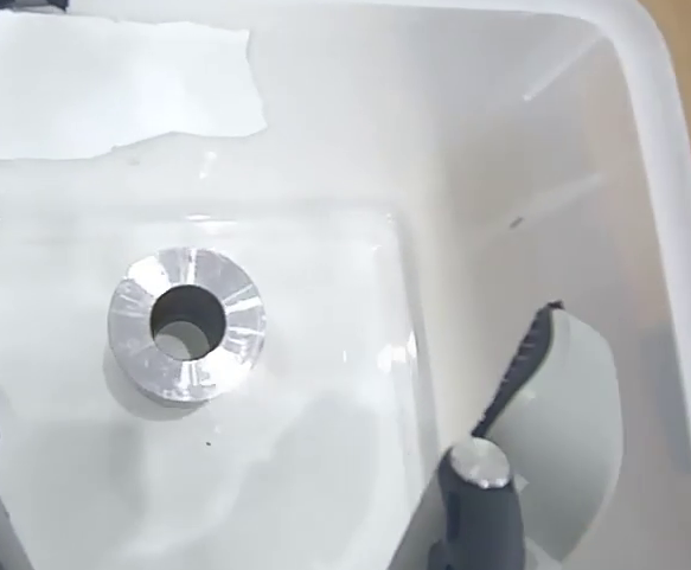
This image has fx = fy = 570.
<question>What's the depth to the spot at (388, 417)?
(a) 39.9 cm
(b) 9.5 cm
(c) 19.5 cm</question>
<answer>c</answer>
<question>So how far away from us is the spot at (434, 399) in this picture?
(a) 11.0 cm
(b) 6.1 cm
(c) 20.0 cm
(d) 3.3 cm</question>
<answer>c</answer>
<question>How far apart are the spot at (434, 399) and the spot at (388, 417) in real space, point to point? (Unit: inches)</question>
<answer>0.7 in</answer>
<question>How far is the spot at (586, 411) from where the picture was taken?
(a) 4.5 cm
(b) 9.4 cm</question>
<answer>b</answer>
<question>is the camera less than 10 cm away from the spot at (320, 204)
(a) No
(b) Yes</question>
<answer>a</answer>
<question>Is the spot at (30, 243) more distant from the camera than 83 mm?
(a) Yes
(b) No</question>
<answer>a</answer>
